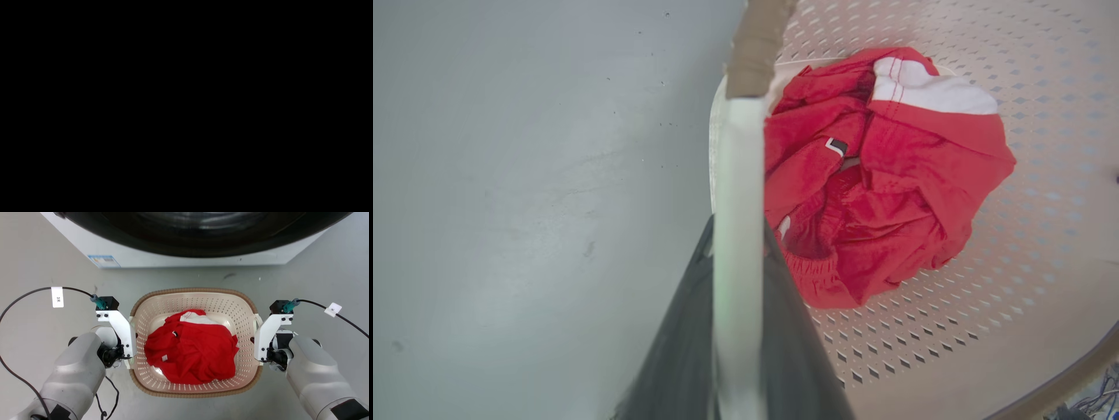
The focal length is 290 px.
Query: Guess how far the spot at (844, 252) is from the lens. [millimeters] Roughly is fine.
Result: Approximately 246 mm.
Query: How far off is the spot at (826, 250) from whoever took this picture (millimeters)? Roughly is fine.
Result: Approximately 247 mm.
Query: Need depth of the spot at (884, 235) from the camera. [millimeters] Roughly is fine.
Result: Approximately 242 mm.
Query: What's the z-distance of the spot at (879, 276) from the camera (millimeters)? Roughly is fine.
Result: Approximately 238 mm.
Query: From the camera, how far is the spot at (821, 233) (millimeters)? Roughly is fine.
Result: Approximately 249 mm.
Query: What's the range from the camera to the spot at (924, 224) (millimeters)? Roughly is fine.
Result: Approximately 238 mm.
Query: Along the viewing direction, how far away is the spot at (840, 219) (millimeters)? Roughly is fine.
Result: Approximately 244 mm.
